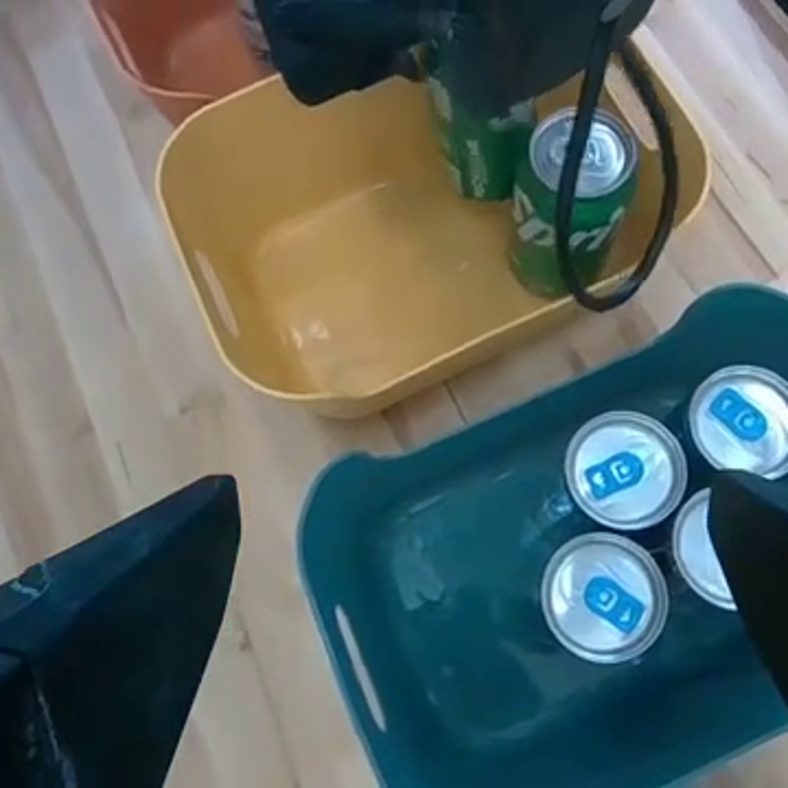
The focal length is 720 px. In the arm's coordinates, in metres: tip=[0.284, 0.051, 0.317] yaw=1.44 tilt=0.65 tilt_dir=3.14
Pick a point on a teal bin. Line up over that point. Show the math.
Teal bin: at (436, 524)
Going straight down, the gripper lands at: (492, 573)
Error right in the image: about -0.033 m
Error up in the image: about 0.029 m
Image right, in the arm's axes = (cos(yaw), sin(yaw)) = (cos(1.44), sin(1.44)) = (0.130, 0.991)
Image up, in the arm's axes = (-sin(yaw), cos(yaw)) = (-0.991, 0.130)
Move = error right * image right + error up * image up = -0.033 * (0.130, 0.991) + 0.029 * (-0.991, 0.130) = (-0.033, -0.029) m
Target = tip + move = (0.284, 0.051) + (-0.033, -0.029) = (0.251, 0.022) m
Distance to move = sqrt((-0.033)^2 + (-0.029)^2) = 0.044 m
Lined up already (within 0.02 m)? 0.044 >= 0.02, so no
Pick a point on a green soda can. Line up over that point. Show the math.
Green soda can: at (480, 141)
Going straight down, the gripper lands at: (492, 573)
Error right in the image: about -0.002 m
Error up in the image: about 0.232 m
Image right, in the arm's axes = (cos(yaw), sin(yaw)) = (cos(1.44), sin(1.44)) = (0.130, 0.991)
Image up, in the arm's axes = (-sin(yaw), cos(yaw)) = (-0.991, 0.130)
Move = error right * image right + error up * image up = -0.002 * (0.130, 0.991) + 0.232 * (-0.991, 0.130) = (-0.230, 0.028) m
Target = tip + move = (0.284, 0.051) + (-0.230, 0.028) = (0.054, 0.079) m
Distance to move = sqrt((-0.230)^2 + 0.028^2) = 0.232 m
Lined up already (within 0.02 m)? 0.232 >= 0.02, so no
